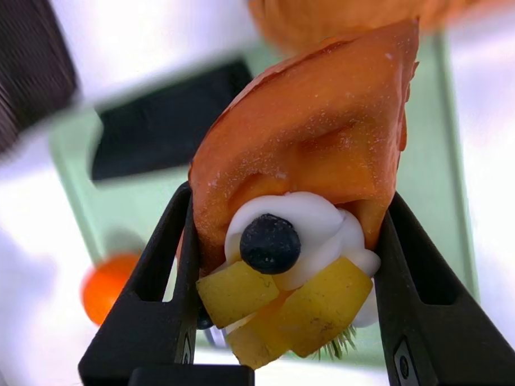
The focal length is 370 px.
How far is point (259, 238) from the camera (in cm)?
9.1
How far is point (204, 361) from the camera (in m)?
0.404
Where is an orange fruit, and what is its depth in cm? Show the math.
Location: (104, 282)
Endpoints: (86, 313), (120, 254)
Apparent size = sqrt((120 - 86)^2 + (313 - 254)^2) = 68 px
Physical size: about 6.4 cm
Depth = focal length * physical size / apparent size = 370 * 6.4 / 68 = 34.8 cm
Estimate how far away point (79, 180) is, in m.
0.418
